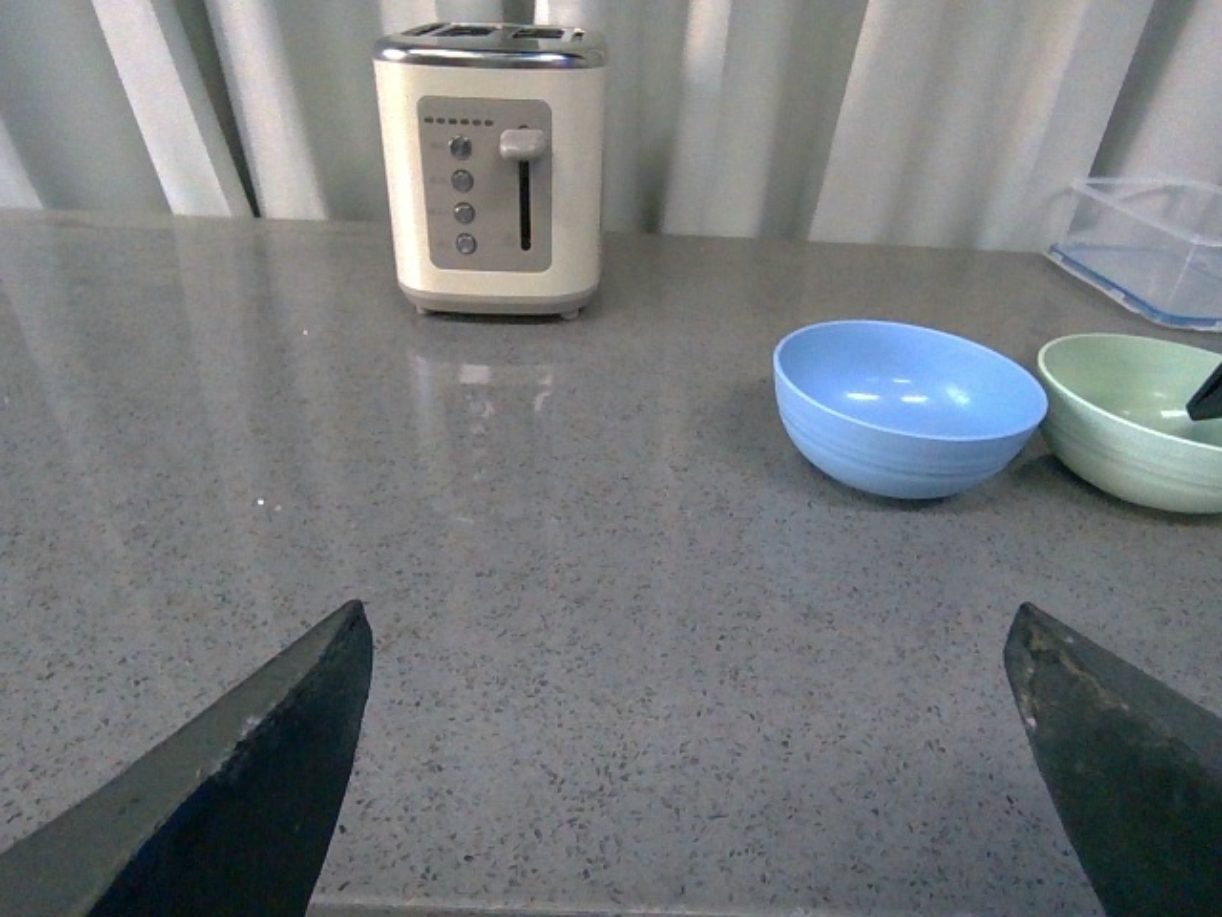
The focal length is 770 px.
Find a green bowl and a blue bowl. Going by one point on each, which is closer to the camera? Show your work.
Green bowl: pixel (1117, 425), depth ≈ 35.5 cm
Blue bowl: pixel (909, 411), depth ≈ 43.3 cm
Compare the depths: 35.5 < 43.3
Closer to the camera: green bowl
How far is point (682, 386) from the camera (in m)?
0.489
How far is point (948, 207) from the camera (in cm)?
77.3
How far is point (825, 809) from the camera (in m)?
0.242
